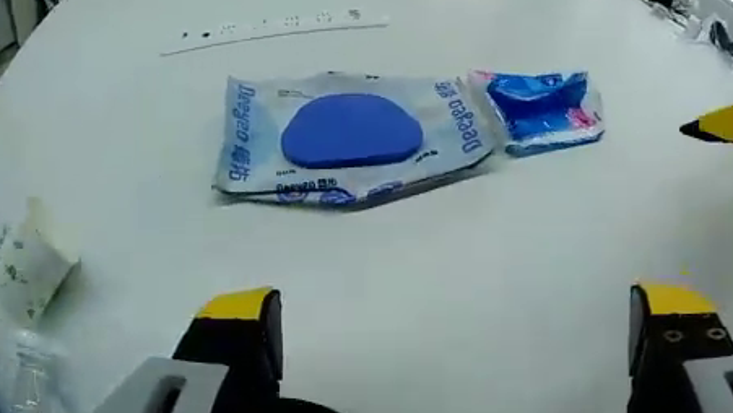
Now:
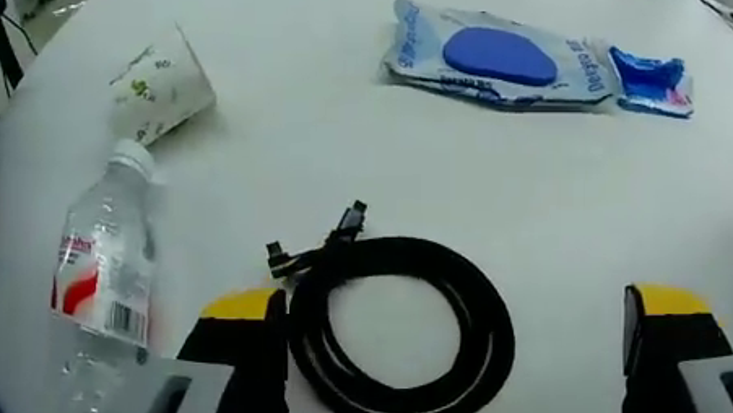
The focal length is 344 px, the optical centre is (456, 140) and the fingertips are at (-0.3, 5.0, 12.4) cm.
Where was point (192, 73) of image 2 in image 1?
[43, 252]
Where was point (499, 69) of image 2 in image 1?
[347, 154]
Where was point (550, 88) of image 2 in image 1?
[413, 162]
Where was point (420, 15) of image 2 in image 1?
[255, 99]
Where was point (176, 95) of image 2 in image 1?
[39, 273]
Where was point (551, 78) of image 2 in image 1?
[415, 148]
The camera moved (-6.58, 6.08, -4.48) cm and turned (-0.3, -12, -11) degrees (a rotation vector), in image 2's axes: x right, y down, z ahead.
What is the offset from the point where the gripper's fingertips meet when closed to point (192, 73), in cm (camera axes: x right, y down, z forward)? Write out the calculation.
In image 1: (43, 252)
Lens distortion: too large to triangulate
Depth ≈ 16.7 cm
Right of the camera ≈ -16.7 cm
Down from the camera ≈ -4.2 cm
Offset = (right, down, depth) − fingertips = (-16.7, -4.2, 16.7) − (-0.3, 5.0, 12.4) = (-16.4, -9.2, 4.3) cm
Between the fingers? no
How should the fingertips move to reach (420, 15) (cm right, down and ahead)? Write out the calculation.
In image 1: (255, 99)
Lens distortion: too large to triangulate
Depth ≈ 31.6 cm
Right of the camera ≈ -3.5 cm
Down from the camera ≈ -12.1 cm
Offset = (right, down, depth) − fingertips = (-3.5, -12.1, 31.6) − (-0.3, 5.0, 12.4) = (-3.2, -17.1, 19.2) cm
Between the fingers? no
